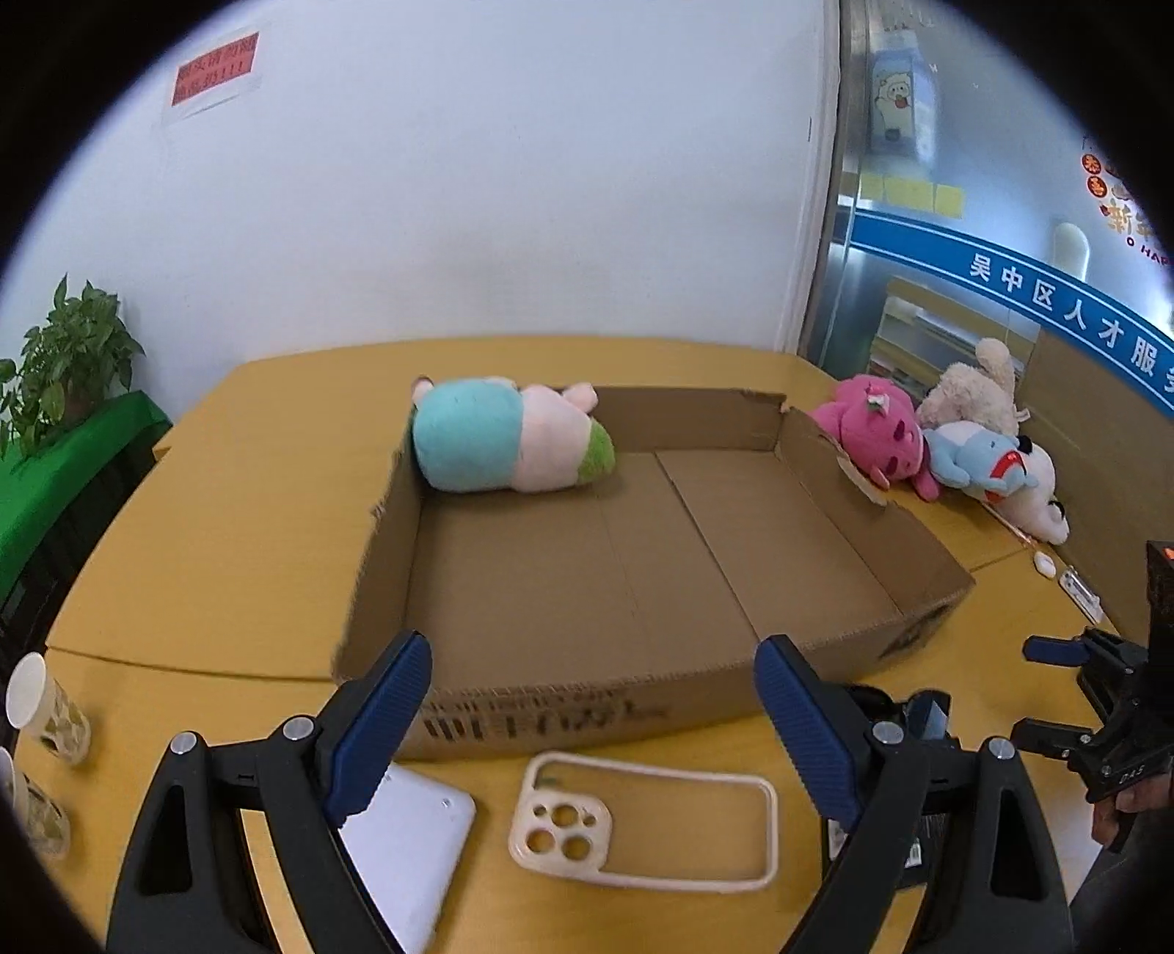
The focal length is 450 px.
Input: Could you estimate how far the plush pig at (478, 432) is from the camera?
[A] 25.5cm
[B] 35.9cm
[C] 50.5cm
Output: B
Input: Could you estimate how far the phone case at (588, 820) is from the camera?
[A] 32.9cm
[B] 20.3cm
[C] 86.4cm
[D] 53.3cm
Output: B
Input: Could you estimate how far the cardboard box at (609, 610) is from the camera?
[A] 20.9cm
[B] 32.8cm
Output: B
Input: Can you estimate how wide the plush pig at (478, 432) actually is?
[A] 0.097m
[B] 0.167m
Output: A
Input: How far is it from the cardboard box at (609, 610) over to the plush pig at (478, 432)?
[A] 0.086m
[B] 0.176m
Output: B
